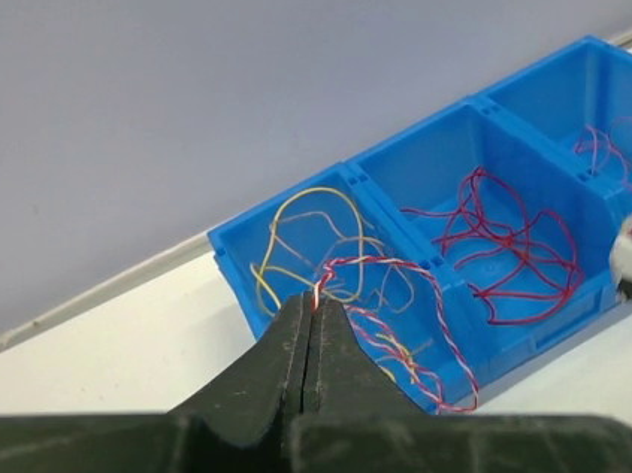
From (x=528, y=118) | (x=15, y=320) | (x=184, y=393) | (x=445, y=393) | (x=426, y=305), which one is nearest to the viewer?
(x=445, y=393)

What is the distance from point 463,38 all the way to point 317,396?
2.344 feet

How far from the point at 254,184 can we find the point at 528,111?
33.6 cm

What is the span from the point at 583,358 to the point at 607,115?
11.63 inches

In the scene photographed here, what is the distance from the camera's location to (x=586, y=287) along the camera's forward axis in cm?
46.6

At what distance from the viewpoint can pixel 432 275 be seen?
0.448 m

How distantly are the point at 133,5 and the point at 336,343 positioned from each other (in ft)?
1.815

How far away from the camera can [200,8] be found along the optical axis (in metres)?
0.594

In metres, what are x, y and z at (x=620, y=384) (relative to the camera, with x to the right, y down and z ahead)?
(0.245, 0.119, 0.457)

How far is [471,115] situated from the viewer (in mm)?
590

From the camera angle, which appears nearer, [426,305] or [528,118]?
[426,305]

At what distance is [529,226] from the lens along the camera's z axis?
57.0 centimetres

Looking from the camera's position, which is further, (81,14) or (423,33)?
(423,33)

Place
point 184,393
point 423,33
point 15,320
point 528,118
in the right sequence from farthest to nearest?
point 15,320
point 423,33
point 528,118
point 184,393

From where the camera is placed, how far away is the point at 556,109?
639mm

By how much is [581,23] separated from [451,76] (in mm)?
197

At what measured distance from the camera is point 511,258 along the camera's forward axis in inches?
22.40

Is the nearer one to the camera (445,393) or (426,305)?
(445,393)

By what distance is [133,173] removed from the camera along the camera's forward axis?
67.8cm

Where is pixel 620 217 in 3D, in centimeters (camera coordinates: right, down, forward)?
(24.3, -1.5, 45.4)

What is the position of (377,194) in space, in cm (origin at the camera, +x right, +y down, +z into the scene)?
(5.7, -3.8, 53.6)

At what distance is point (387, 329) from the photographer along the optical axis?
541 mm

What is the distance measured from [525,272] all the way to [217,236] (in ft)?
0.967
